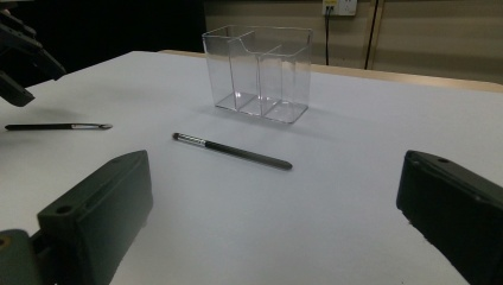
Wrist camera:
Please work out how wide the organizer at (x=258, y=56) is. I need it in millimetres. 132
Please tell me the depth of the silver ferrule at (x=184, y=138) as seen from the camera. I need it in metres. 0.307
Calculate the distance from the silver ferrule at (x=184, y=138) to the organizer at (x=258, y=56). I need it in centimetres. 12.8
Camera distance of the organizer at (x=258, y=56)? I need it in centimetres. 29.1
